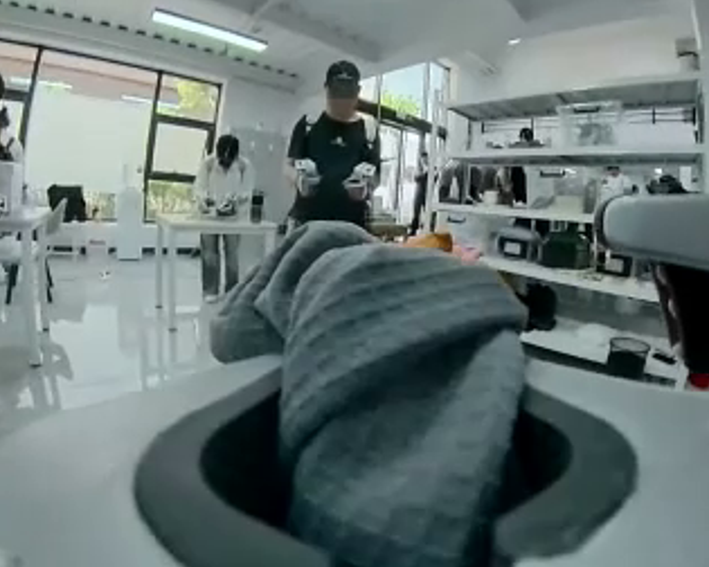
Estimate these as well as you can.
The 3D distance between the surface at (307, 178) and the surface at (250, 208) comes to 3.9 feet.
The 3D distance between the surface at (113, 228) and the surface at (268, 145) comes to 7.7 feet.
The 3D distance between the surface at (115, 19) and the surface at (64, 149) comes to 5.7 feet.
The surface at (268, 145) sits 14.8 feet from the camera.
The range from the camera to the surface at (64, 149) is 11.0 feet.
